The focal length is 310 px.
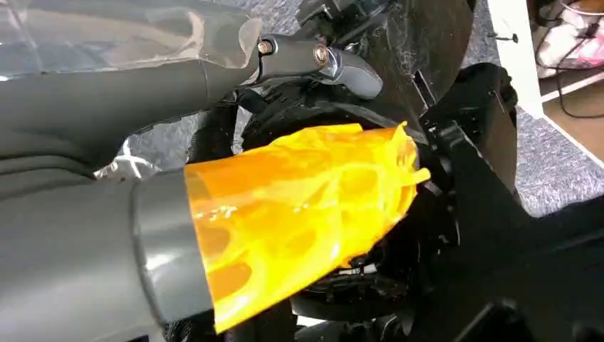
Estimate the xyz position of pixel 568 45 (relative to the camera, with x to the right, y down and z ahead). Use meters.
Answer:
(0.559, -0.271, 0.646)

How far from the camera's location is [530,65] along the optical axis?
68.7cm

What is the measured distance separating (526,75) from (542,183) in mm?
354

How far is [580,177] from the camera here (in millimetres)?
839

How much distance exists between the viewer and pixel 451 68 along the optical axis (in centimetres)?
27.3

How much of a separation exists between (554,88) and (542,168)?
0.269 metres

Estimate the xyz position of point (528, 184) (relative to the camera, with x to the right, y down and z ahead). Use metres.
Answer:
(0.658, 0.036, 0.896)

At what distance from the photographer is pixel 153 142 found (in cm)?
100.9

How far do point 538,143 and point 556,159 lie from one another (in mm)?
72

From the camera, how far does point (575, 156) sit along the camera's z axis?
0.813m

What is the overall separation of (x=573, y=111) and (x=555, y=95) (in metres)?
0.060

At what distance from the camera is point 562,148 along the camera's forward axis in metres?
0.813

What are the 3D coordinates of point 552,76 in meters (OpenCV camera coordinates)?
(0.565, -0.221, 0.694)

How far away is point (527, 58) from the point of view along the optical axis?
68.5cm

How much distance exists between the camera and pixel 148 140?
100.5 cm

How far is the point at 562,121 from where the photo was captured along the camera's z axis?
64.8cm
